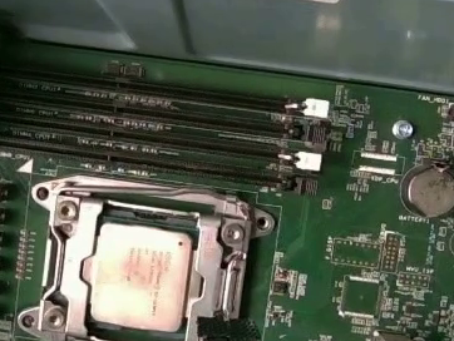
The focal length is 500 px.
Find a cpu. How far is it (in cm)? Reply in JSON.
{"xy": [141, 272], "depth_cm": 20.4}
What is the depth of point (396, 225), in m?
0.208
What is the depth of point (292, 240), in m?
0.209
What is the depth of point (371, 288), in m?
0.209
